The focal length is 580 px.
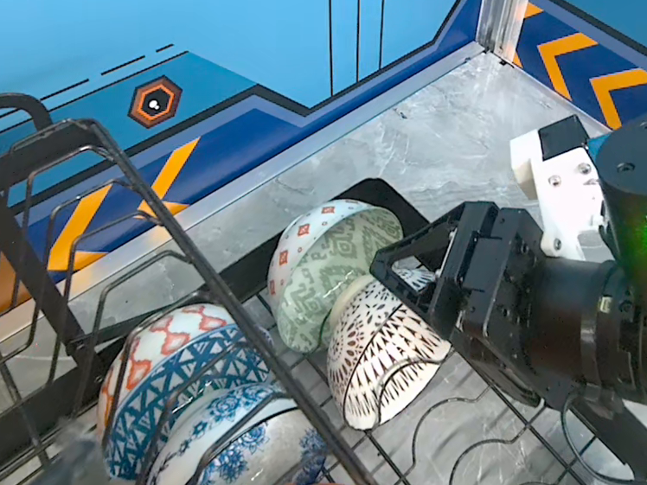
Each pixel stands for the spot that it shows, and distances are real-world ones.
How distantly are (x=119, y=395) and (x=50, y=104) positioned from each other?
0.690 feet

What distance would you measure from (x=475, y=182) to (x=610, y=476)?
27.1 centimetres

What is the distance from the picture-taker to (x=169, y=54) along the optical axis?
47.8 centimetres

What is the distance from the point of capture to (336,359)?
0.391 metres

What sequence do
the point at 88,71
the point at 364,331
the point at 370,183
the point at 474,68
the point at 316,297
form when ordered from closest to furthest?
1. the point at 364,331
2. the point at 316,297
3. the point at 88,71
4. the point at 370,183
5. the point at 474,68

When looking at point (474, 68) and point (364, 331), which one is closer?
point (364, 331)

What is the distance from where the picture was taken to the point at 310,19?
54.8 cm

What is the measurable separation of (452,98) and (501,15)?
152 mm

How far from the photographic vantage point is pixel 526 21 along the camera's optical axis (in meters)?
0.711

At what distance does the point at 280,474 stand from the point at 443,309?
145 millimetres

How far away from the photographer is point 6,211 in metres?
0.297

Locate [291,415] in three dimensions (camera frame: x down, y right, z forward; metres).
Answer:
(0.088, -0.016, 0.355)

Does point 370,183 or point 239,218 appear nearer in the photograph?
point 370,183

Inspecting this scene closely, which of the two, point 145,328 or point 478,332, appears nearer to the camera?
point 478,332

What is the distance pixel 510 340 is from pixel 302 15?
376 mm

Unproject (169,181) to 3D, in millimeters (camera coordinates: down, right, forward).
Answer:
(-58, -142, 571)

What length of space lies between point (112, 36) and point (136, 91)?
2.06 inches

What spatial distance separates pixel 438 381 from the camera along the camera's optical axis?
0.455 meters

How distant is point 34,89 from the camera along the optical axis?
43.0cm

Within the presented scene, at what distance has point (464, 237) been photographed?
28.9 centimetres

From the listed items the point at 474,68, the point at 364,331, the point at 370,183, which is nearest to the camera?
the point at 364,331

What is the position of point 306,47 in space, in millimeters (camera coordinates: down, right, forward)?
(-184, -16, 569)

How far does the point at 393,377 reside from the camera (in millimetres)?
453
